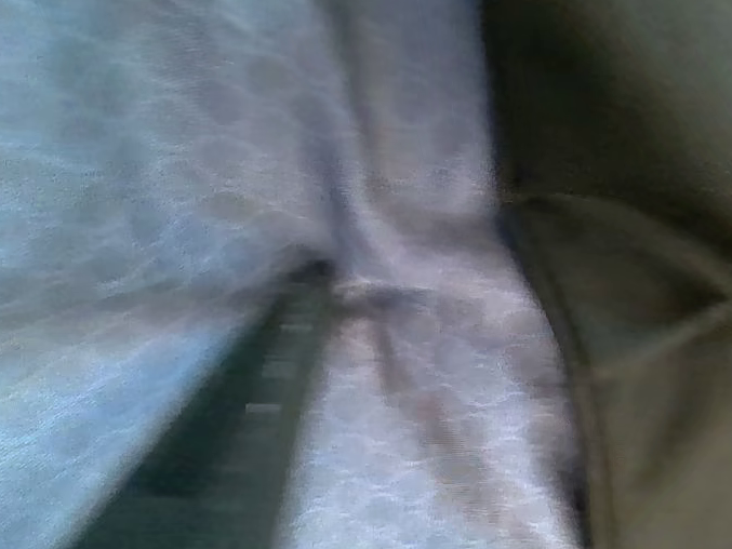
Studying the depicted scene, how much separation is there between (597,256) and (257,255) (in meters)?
0.069

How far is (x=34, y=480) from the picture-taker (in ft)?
0.346

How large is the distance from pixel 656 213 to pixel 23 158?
0.107 meters

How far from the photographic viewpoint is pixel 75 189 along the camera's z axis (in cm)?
9.6

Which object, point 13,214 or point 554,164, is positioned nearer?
point 13,214

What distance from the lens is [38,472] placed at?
105 millimetres

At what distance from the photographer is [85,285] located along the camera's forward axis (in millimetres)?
102

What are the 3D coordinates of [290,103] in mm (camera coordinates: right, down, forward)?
(-10, -25, 107)

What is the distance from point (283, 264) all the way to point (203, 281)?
13mm

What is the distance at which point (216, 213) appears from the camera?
10.8 centimetres

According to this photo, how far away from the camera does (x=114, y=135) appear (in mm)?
96

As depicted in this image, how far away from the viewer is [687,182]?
129 millimetres

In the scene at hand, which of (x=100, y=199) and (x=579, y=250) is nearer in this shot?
(x=100, y=199)

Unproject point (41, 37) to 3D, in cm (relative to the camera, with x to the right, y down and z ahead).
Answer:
(-3.6, -2.7, 8.9)

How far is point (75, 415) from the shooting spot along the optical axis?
10.6 cm

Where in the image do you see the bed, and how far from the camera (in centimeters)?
(11, 133), 9.1 centimeters

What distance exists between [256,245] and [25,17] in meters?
0.041
